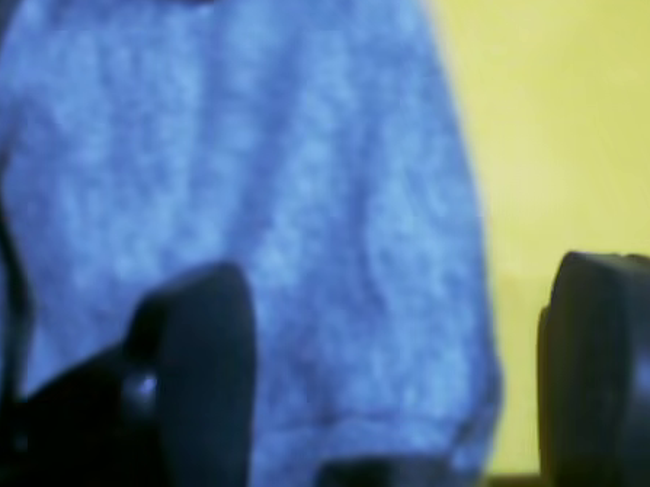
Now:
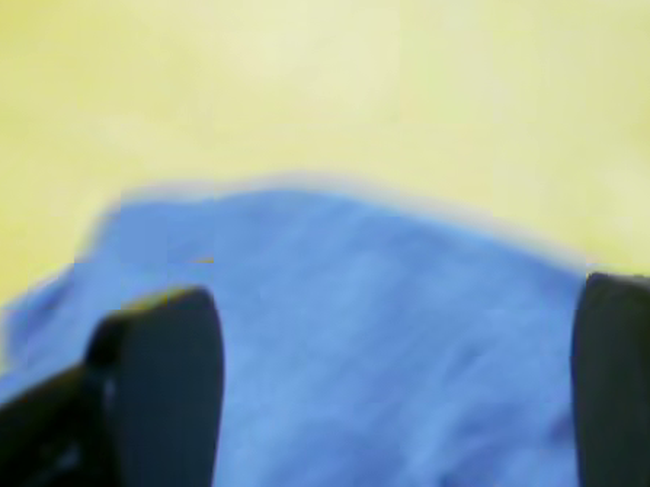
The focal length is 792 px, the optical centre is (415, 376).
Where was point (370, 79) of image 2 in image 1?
out of view
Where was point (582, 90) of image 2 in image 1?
out of view
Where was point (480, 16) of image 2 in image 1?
out of view
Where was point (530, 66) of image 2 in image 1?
out of view
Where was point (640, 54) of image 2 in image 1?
out of view
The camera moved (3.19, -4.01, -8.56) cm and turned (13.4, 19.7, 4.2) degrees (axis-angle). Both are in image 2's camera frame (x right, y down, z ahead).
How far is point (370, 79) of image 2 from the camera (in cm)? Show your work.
Match in image 1: out of view, so can't triangulate
Depth ~ 31.5 cm
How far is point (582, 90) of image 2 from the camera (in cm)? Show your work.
Match in image 1: out of view, so can't triangulate
Depth ~ 35.9 cm
